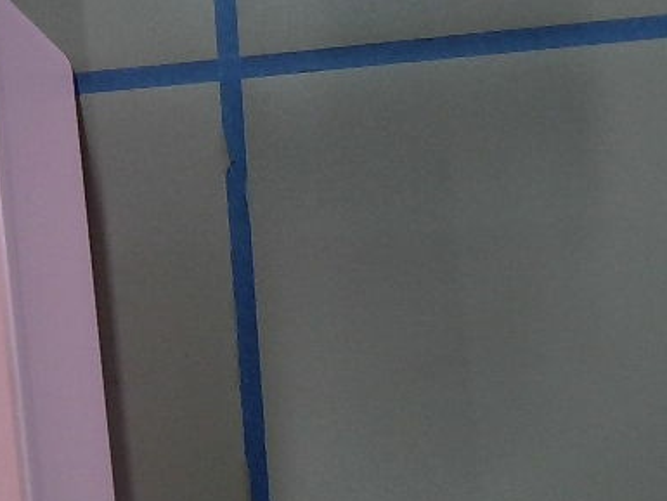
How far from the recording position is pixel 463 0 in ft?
1.19

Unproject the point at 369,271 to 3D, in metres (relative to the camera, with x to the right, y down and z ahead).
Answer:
(0.016, 0.009, 0.363)

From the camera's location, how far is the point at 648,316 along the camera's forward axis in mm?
356

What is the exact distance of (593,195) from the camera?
0.36 m

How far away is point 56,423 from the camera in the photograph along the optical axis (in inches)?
11.67

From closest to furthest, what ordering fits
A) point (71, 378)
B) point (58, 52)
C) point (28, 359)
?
point (28, 359)
point (71, 378)
point (58, 52)

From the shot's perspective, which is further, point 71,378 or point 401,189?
point 401,189

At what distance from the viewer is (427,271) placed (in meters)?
0.36

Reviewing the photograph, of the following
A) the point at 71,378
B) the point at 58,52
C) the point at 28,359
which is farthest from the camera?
the point at 58,52

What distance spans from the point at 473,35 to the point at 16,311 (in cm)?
22.7

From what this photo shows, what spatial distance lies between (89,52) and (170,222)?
0.290ft

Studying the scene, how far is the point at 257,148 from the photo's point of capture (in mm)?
367

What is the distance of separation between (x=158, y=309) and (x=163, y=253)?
0.03 meters

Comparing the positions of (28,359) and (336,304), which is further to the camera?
(336,304)

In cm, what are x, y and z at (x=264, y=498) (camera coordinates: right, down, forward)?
(-3.2, 11.3, 36.4)

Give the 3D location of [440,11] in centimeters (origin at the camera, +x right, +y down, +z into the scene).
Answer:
(4.8, -10.8, 36.3)

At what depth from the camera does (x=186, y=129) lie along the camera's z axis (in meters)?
0.37

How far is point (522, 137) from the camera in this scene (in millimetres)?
360

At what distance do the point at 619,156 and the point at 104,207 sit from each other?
23.4cm

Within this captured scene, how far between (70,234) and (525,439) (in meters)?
0.22

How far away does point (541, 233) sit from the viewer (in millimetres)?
359

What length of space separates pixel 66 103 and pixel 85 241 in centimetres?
6.2
